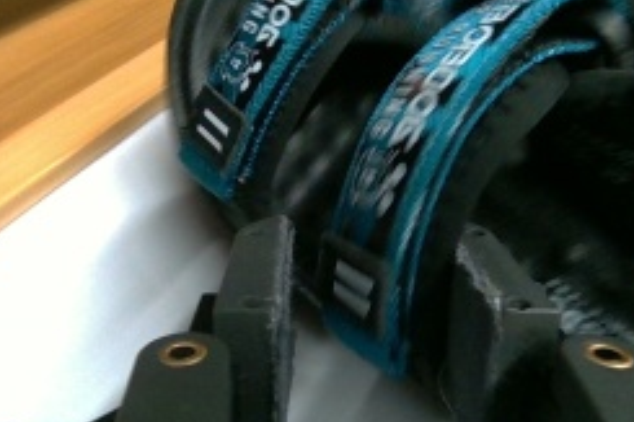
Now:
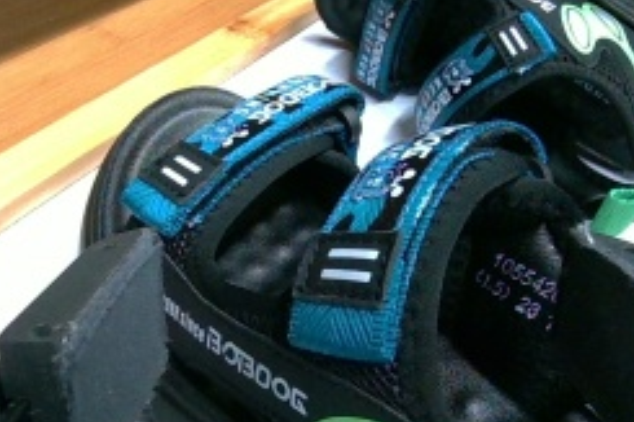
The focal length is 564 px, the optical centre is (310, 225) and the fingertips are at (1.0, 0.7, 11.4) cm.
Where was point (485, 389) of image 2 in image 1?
[587, 235]
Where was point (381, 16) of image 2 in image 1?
out of view
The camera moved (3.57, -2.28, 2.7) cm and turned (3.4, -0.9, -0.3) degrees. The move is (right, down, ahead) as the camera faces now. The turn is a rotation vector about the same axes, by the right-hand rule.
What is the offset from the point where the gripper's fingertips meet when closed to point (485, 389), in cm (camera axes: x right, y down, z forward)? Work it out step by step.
In image 1: (587, 235)
Lens distortion: small
With the camera's turn undone = (587, 235) rotated by (-3.4, 0.9, 0.3) degrees = (599, 270)
Shift in y = 270 - 389 = -119 px
Pixels from centre = 270 - 225 = 45 px
Depth = (focal length * move down - pixels from centre * move ahead) / shift = (564 * (-2.28) - 45 * 2.7) / (-119) = (-1285.92 - 121.5) / (-119) = -1407.42 / (-119) = 11.8 cm
Right of the camera = (x - centre x) * depth / focal length = (485 - 310) * 11.8 / 564 = 3.7 cm
Down from the camera = (y - centre y) * depth / focal length = (389 - 225) * 11.8 / 564 = 3.4 cm
Offset = (right, down, depth) - fingertips = (3.7, 3.4, 11.8) - (1.0, 0.7, 11.4) = (2.7, 2.7, 0.4) cm
Is that point where the fingertips would close? no
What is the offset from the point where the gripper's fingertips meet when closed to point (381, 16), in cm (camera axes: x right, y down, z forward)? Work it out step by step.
In image 1: out of view, so can't triangulate
Depth by eye ≈ 23.6 cm
Right of the camera = (x - centre x) * depth / focal length = (381 - 310) * 23.6 / 564 = 3.0 cm
Down from the camera = (y - centre y) * depth / focal length = (16 - 225) * 23.6 / 564 = -8.7 cm
Offset = (right, down, depth) - fingertips = (3.0, -8.7, 23.6) - (1.0, 0.7, 11.4) = (2.0, -9.4, 12.2) cm
Is that point where the fingertips would close? no
